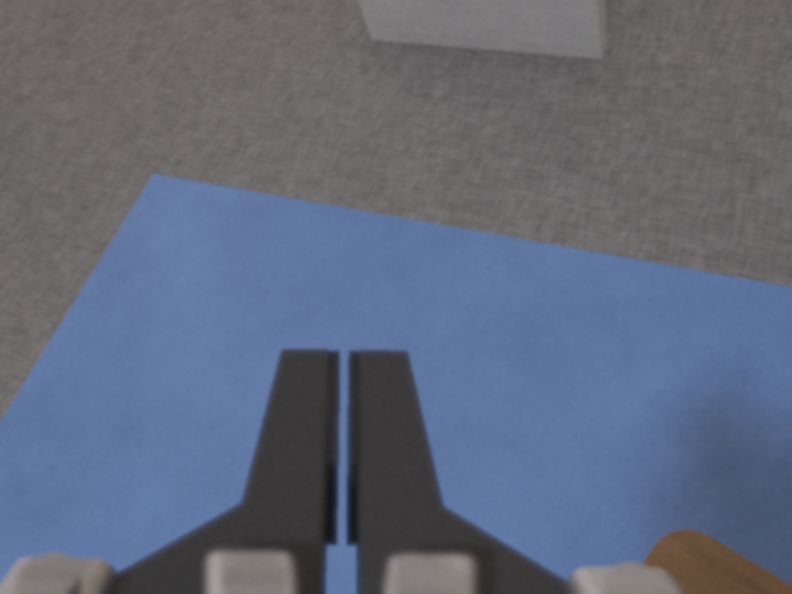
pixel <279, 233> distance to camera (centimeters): 50
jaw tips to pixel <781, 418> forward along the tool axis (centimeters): 21
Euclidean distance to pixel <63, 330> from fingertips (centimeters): 44
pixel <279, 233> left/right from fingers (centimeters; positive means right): -4
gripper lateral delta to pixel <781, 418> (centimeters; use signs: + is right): +18
